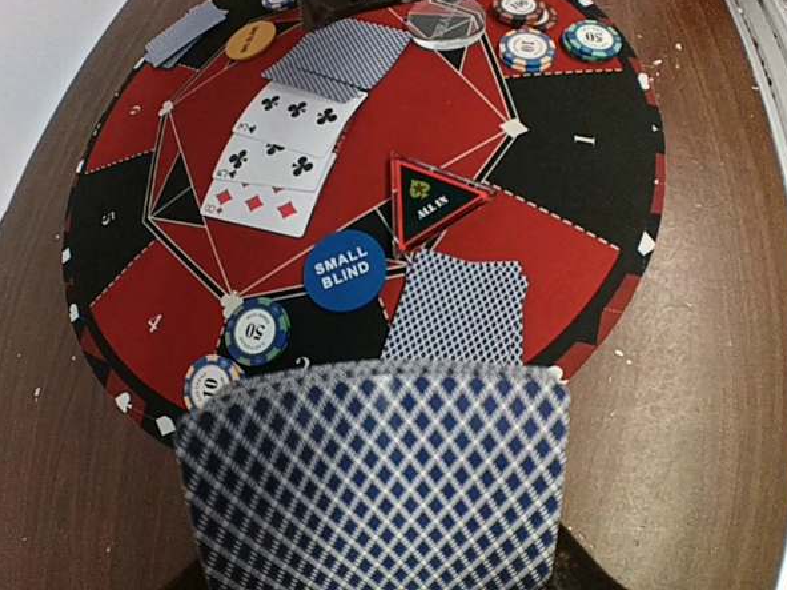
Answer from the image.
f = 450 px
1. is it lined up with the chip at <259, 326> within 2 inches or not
No
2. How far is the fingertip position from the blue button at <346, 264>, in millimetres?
172
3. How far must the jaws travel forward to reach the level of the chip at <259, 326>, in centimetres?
15.1
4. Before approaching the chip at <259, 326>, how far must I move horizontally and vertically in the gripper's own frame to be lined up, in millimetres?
left: 77; down: 37
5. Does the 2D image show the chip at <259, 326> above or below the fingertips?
Above
